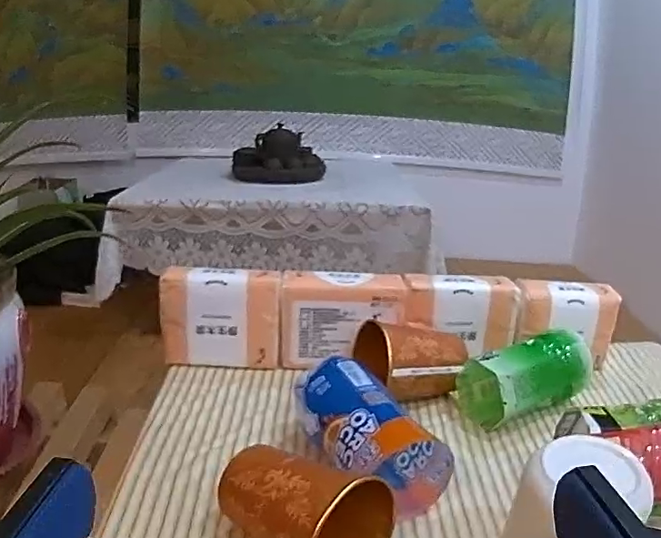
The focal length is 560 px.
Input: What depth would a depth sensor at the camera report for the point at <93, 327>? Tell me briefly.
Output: The point at <93, 327> sits about 1.323 m away.
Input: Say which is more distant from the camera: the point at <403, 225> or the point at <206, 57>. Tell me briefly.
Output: The point at <206, 57> lies farther out.
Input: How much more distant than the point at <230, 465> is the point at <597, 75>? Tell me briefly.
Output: The point at <597, 75> sits 1.433 m further back.
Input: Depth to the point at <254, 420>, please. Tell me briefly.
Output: The camera is 0.438 m from the point at <254, 420>.
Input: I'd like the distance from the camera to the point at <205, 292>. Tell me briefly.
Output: 0.499 m, roughly.
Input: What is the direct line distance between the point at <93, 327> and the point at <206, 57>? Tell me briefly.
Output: They're about 0.954 m apart.
